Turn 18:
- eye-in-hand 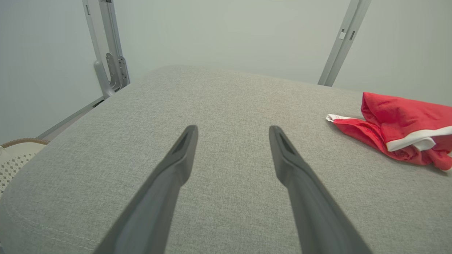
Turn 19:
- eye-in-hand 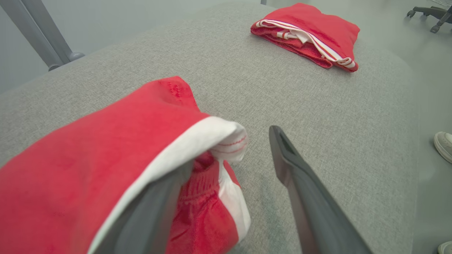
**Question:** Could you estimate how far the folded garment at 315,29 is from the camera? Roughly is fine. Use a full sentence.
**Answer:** The folded garment at 315,29 lies at roughly 0.26 meters from the camera.

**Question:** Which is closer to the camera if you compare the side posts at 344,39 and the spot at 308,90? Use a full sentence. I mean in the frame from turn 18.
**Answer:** Of the spot at 308,90 and the side posts at 344,39, the one nearer the lens is the spot at 308,90.

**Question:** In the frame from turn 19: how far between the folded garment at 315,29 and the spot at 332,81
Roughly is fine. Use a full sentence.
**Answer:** The real-world distance between the folded garment at 315,29 and the spot at 332,81 is approximately 0.09 meters.

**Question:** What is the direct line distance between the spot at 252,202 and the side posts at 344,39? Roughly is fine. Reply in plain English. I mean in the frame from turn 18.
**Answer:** Straight-line distance, the spot at 252,202 to the side posts at 344,39: 0.79 meters.

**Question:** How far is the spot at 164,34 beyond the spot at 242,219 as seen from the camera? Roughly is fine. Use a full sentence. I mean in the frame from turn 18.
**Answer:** The spot at 164,34 is more remote from the camera than the spot at 242,219 by 0.55 meters.

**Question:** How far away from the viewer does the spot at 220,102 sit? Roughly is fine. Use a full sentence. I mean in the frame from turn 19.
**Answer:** The range from the camera to the spot at 220,102 is 0.20 meters.

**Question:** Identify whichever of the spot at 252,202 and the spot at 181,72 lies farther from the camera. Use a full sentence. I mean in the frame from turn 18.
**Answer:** As for the spot at 252,202 and the spot at 181,72, the farther away is the spot at 181,72.

